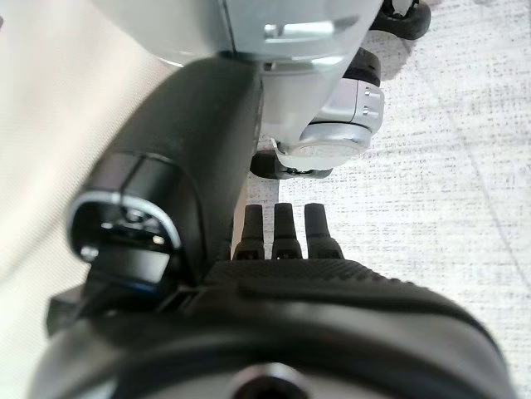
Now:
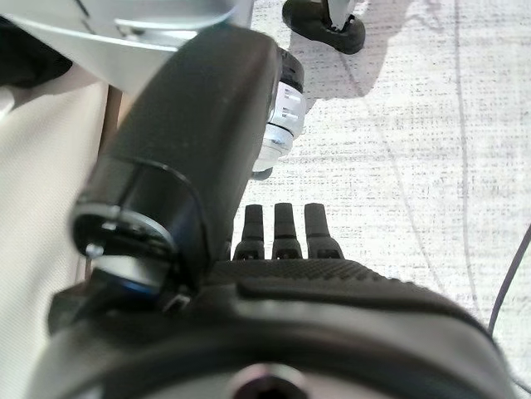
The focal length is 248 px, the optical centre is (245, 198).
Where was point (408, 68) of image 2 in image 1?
[482, 48]
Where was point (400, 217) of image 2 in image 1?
[481, 210]
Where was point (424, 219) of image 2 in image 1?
[510, 211]
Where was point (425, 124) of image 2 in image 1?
[506, 106]
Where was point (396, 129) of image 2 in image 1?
[472, 114]
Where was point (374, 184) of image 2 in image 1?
[449, 175]
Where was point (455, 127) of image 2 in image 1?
out of view
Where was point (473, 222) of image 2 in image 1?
out of view
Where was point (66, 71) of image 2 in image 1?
hidden
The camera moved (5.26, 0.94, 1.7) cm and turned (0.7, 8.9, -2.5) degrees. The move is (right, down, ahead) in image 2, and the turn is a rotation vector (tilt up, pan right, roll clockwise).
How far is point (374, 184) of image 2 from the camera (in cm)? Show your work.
Match in image 1: (449, 175)
Lens distortion: small
With the camera's turn undone = (449, 175) rotated by (-0.7, -8.9, 2.5) degrees = (392, 187)
Disparity in x = 392 - 374 = 18 px
Pixels from centre = 392 - 245 = 147 px
Depth = (focal length * move right - pixels from centre * move ahead) / disparity = (248 * 5.26 - 147 * 1.7) / 18 = (1304.48 - 249.9) / 18 = 1054.58 / 18 = 58.6 cm
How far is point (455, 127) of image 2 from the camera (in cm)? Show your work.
Match in image 1: out of view, so can't triangulate
Estimated depth ~ 56.3 cm
